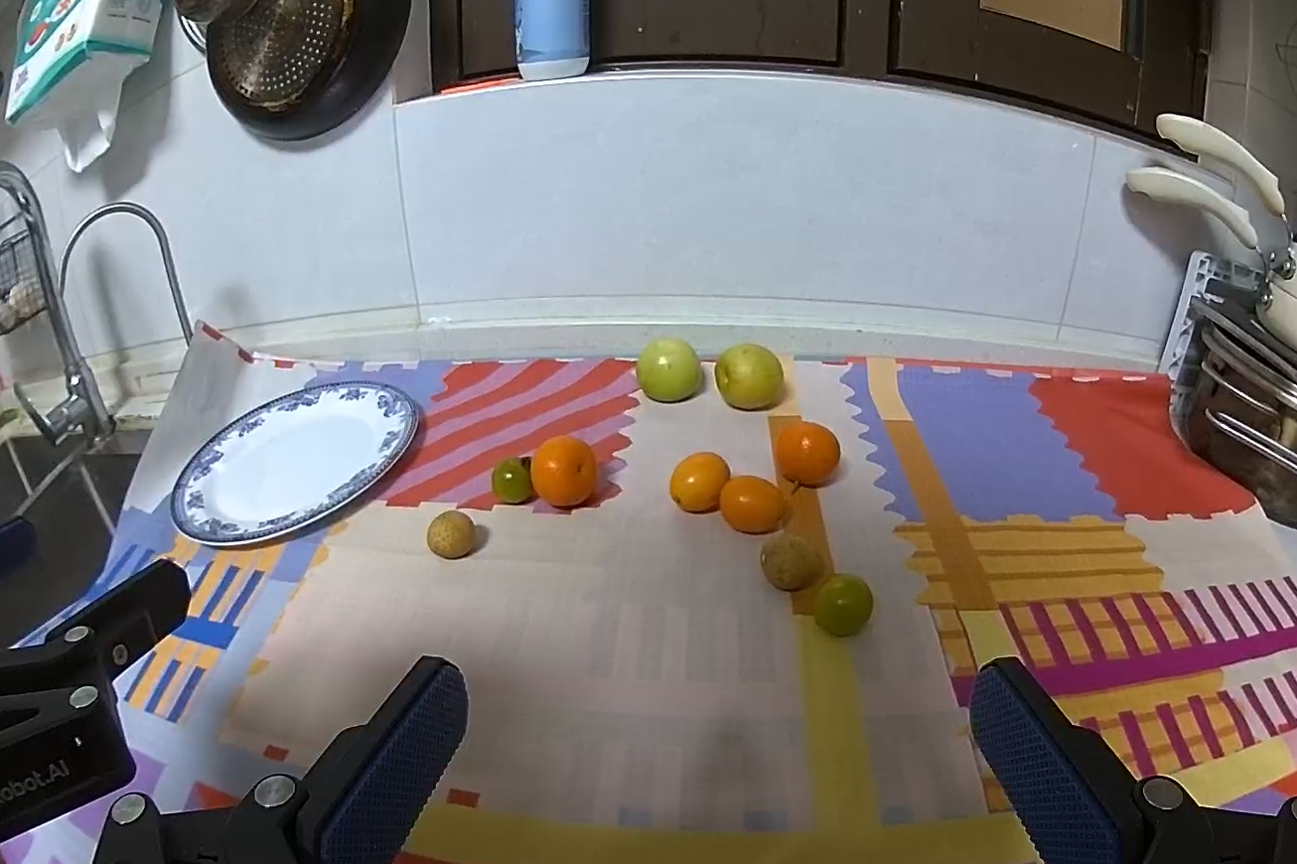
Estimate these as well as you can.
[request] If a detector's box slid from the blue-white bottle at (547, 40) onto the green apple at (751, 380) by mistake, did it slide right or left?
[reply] right
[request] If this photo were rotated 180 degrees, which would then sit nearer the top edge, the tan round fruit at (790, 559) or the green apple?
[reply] the tan round fruit
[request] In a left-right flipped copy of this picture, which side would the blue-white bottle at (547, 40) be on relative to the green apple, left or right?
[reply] right
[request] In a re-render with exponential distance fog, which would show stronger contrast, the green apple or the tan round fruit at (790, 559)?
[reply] the tan round fruit
